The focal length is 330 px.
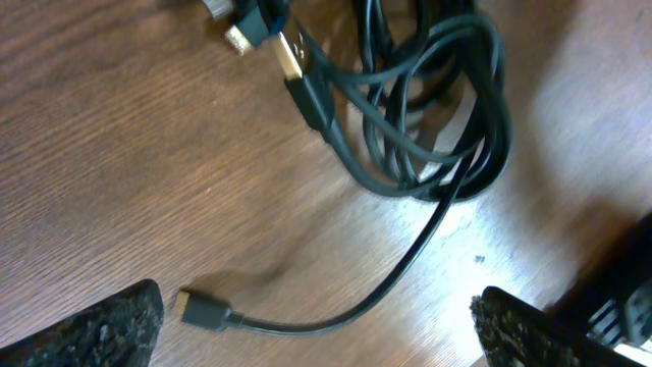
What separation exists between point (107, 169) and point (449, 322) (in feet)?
0.77

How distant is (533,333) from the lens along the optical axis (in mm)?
73

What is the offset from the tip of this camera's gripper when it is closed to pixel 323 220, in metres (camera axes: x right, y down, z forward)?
(-0.001, -0.013, 0.089)

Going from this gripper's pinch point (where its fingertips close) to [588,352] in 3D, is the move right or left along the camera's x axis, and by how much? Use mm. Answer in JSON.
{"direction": "right", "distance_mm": 50}

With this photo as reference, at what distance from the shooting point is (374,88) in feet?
0.52

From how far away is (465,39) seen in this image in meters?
0.17

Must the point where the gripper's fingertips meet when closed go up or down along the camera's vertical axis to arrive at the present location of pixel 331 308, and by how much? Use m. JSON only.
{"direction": "down", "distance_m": 0.041}

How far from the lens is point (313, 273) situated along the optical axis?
19.0 cm

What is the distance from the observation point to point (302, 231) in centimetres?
18.1

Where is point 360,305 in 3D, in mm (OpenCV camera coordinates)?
(19, 68, 184)

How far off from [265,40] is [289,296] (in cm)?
13.5

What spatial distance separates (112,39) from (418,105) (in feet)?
0.49

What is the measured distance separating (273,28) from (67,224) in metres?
0.12

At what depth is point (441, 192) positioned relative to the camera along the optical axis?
0.19 metres

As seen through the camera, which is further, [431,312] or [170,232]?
[431,312]

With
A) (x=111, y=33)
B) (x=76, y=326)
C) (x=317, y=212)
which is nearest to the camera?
(x=76, y=326)

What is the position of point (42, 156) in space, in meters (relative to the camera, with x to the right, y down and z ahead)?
(-0.115, -0.011, 0.133)

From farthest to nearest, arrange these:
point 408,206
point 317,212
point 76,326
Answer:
point 408,206, point 317,212, point 76,326

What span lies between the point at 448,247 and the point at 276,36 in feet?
0.56

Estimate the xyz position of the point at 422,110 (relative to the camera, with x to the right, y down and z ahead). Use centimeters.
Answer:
(5.5, -4.2, 19.0)

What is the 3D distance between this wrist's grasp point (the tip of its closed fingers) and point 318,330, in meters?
0.10

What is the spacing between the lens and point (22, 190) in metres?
0.13

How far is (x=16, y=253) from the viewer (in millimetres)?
137

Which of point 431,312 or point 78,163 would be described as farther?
point 431,312

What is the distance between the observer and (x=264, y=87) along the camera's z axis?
0.16 meters

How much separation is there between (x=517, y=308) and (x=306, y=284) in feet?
0.42

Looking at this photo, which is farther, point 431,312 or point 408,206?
point 431,312
